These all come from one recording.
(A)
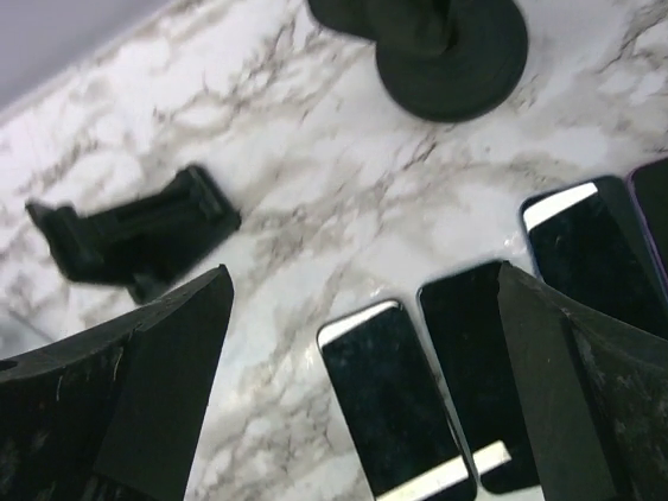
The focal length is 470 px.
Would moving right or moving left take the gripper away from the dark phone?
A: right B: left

B

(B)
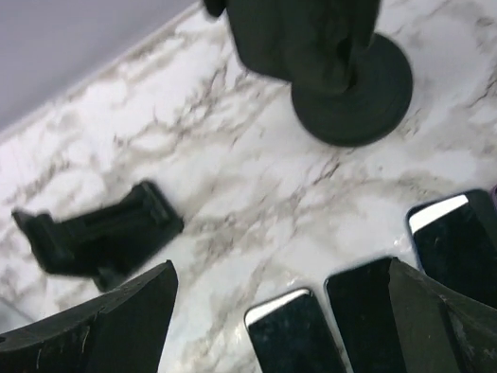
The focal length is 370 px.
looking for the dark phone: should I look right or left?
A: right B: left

A

